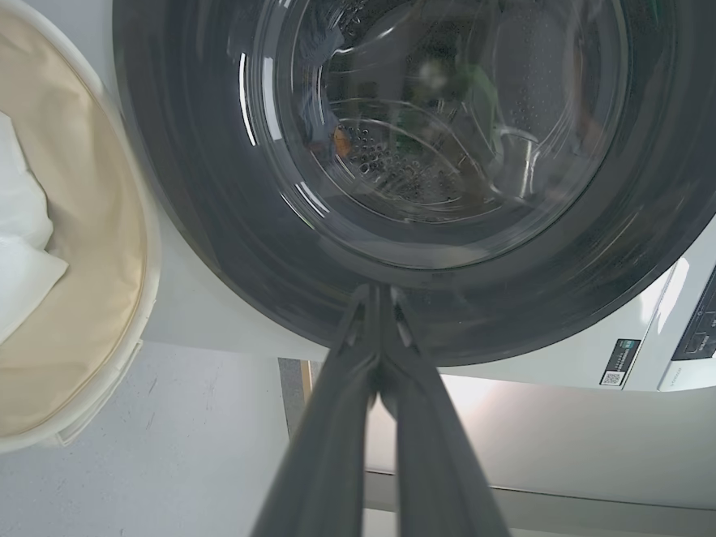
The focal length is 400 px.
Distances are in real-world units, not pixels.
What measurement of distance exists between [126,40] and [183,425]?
84.8 cm

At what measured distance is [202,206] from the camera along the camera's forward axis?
0.378m

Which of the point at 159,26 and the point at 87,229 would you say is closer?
the point at 159,26

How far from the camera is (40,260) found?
1.322 feet

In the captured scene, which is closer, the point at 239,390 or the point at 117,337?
the point at 117,337

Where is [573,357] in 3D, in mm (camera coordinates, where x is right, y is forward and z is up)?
(244, 436, -102)

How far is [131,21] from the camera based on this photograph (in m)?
0.294

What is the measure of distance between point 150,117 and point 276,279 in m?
0.174

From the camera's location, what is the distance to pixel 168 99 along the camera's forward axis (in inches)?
12.86

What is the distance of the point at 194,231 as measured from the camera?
15.36 inches

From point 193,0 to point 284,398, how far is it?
1.409 meters

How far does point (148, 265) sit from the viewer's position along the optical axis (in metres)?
0.398

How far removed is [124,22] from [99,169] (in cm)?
15.8

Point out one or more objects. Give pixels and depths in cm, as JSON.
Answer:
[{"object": "door", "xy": [197, 238], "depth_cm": 39.4}]

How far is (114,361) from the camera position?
351mm

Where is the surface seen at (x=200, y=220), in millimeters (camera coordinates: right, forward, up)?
(-146, 384, 45)

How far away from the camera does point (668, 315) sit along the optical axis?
0.389m

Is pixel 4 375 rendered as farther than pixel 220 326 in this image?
No
